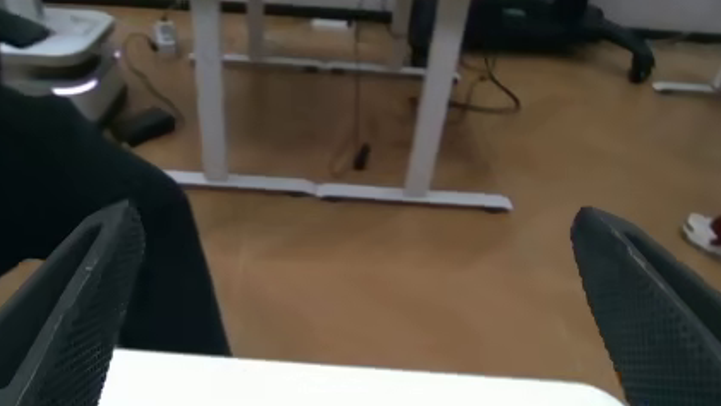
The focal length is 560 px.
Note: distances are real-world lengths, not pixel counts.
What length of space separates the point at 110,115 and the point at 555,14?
6.802 ft

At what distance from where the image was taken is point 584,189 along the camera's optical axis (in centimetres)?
188.2

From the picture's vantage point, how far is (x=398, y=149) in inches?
77.59

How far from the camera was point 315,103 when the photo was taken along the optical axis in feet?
7.250

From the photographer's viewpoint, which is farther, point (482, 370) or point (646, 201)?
point (646, 201)

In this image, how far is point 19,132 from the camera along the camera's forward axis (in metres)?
0.727

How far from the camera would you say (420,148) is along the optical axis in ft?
5.216

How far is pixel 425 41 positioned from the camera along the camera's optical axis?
252.8 cm

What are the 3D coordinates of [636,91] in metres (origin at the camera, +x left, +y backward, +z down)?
(-1.188, -2.548, -0.476)

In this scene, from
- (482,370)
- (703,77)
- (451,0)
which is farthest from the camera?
(703,77)

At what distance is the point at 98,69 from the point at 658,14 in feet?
8.995

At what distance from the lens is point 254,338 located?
1234 millimetres

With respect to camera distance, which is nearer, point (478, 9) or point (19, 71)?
point (19, 71)

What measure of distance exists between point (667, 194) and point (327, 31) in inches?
67.82

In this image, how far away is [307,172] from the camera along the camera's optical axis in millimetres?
1809

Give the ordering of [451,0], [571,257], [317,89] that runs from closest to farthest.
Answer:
[451,0] → [571,257] → [317,89]

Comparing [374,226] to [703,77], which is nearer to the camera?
[374,226]

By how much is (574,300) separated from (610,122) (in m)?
1.106

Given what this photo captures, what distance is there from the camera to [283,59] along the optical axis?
2.490m

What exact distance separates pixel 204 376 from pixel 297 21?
2.843m

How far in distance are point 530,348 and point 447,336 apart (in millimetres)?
191

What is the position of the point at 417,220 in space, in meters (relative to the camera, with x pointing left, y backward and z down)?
(-0.162, -1.653, 0.053)

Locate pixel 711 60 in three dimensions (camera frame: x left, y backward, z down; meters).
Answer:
(-1.728, -2.942, -0.695)
